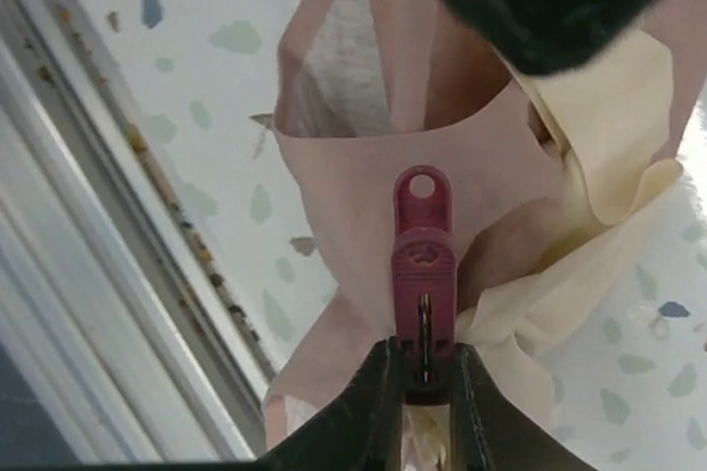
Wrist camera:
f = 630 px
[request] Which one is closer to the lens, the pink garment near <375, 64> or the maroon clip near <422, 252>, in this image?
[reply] the maroon clip
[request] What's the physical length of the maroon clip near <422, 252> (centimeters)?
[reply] roughly 5.1 centimeters
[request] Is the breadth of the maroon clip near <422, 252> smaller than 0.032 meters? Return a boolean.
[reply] true
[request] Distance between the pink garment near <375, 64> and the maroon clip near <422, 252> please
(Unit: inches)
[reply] roughly 3.4 inches
